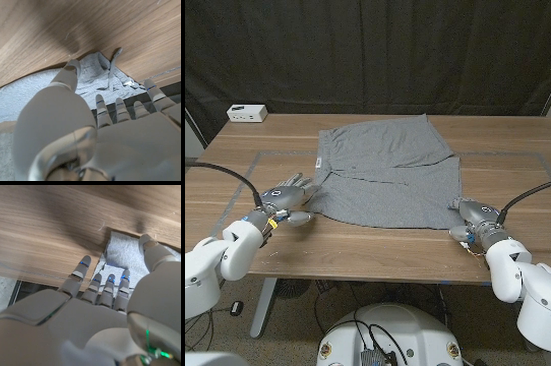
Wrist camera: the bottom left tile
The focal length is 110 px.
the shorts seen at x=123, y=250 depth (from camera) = 16 cm
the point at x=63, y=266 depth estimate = 33 cm
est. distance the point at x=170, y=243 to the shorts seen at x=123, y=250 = 6 cm
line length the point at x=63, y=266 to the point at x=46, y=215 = 18 cm
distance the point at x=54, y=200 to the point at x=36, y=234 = 9 cm
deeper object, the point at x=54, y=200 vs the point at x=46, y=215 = The point at x=46, y=215
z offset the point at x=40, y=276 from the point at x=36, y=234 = 32 cm
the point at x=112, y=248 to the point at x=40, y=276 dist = 43 cm
